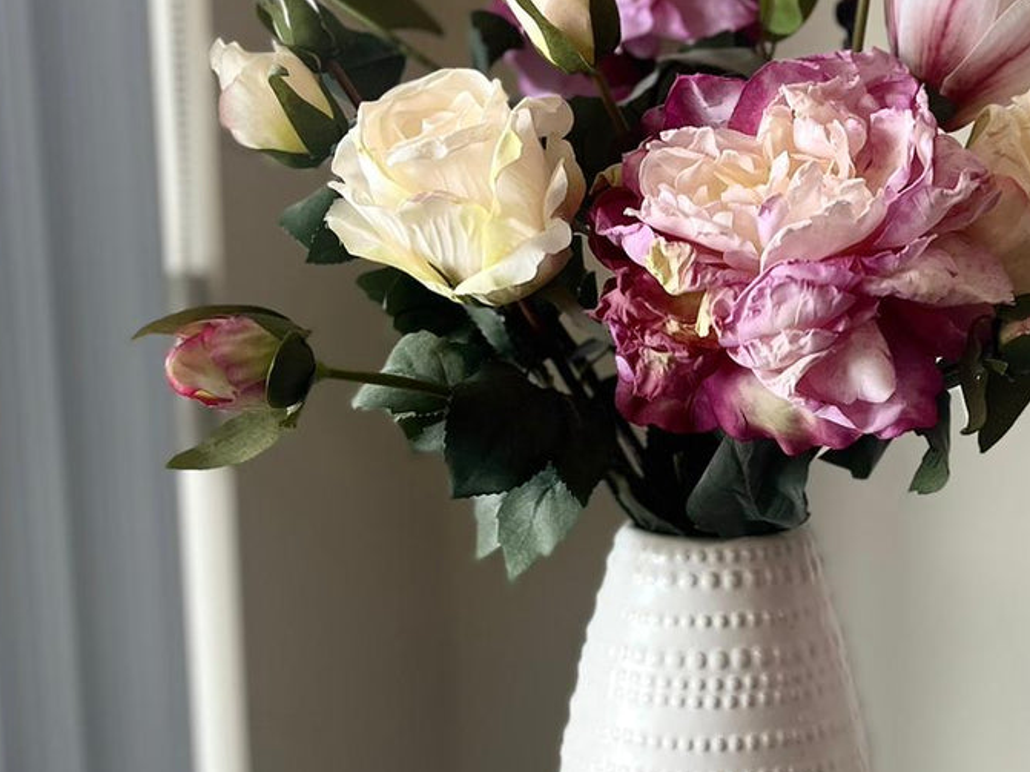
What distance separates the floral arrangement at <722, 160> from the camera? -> About 85.4 centimeters
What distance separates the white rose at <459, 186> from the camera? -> About 85.7 centimeters
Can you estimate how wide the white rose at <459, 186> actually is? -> About 8.6 centimeters
